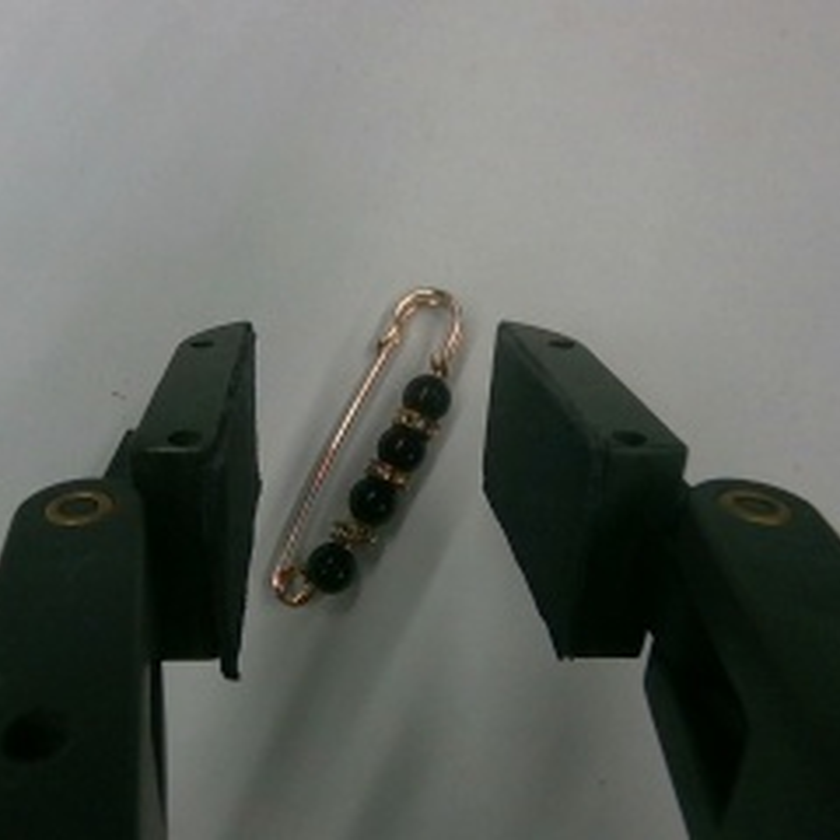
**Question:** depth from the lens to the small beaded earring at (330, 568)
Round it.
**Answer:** The depth is 12 centimeters.

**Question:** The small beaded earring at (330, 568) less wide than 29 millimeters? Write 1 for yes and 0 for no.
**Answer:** 1

